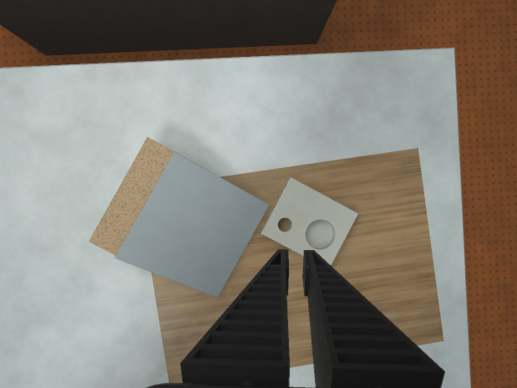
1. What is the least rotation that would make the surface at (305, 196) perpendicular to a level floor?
roughly 90 deg
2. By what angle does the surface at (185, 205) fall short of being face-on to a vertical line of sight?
roughly 22 deg
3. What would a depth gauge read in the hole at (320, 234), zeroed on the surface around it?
roughly 0.01m
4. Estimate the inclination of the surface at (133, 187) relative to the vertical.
roughly 90 deg
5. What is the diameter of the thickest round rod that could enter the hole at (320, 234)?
roughly 0.03m
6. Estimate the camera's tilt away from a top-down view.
roughly 2 deg
